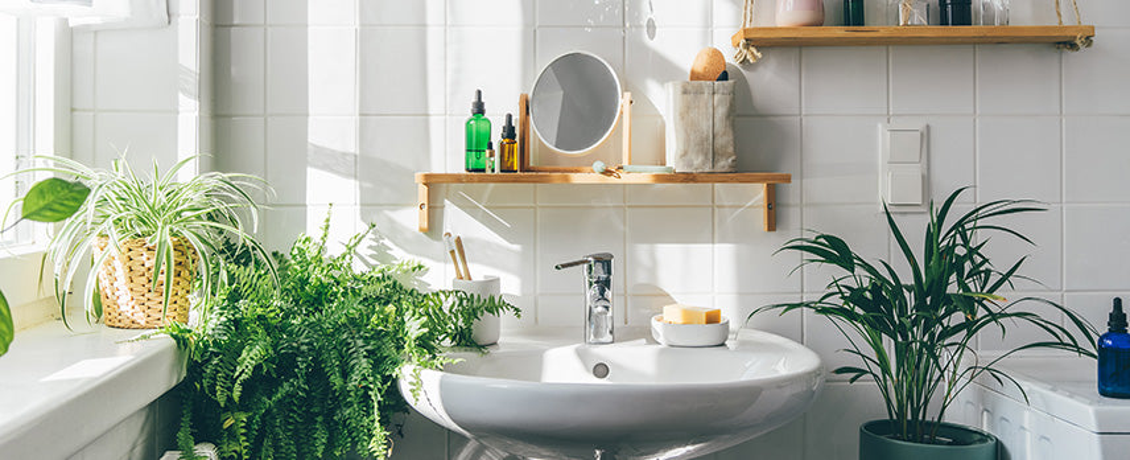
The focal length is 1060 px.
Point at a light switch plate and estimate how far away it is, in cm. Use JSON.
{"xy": [903, 167], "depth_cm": 178.6}
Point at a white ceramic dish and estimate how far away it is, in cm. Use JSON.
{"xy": [689, 333], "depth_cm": 164.3}
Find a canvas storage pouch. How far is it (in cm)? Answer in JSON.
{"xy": [701, 127], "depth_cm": 170.7}
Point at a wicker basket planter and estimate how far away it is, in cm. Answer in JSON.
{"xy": [139, 284], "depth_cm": 152.9}
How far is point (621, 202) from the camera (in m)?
1.791
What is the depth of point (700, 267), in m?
1.795
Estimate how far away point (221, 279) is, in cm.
148.8
